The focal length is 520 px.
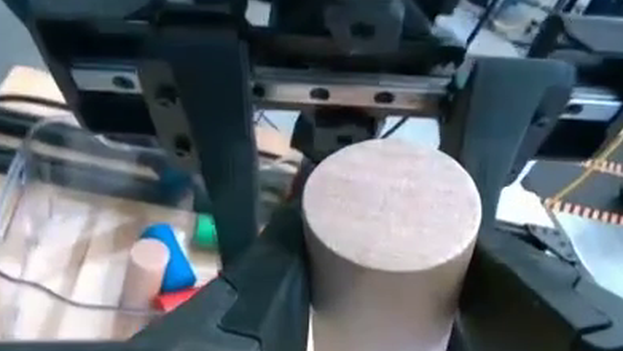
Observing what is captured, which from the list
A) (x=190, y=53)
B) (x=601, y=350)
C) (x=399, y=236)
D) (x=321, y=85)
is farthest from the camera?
(x=321, y=85)

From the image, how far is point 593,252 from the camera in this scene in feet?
8.196

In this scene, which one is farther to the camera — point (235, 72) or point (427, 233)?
point (235, 72)

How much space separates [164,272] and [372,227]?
39.3 centimetres

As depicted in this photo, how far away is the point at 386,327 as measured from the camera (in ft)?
0.304

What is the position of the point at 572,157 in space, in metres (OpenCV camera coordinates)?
(0.093, -0.007, 0.181)

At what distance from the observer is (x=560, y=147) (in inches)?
7.01

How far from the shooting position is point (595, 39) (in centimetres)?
14.2

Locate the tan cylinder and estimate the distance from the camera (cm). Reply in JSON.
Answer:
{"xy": [391, 260], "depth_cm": 8.2}

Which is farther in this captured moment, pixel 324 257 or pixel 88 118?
pixel 88 118

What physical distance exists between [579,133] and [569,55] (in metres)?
0.042

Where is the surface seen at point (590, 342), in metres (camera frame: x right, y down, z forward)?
(0.033, 0.019, 0.060)

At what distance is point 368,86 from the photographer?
0.159 metres

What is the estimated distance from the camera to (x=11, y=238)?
45.6 centimetres

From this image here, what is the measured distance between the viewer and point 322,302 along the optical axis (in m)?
0.096

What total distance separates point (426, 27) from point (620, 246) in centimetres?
294.8

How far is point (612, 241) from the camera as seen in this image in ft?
8.601
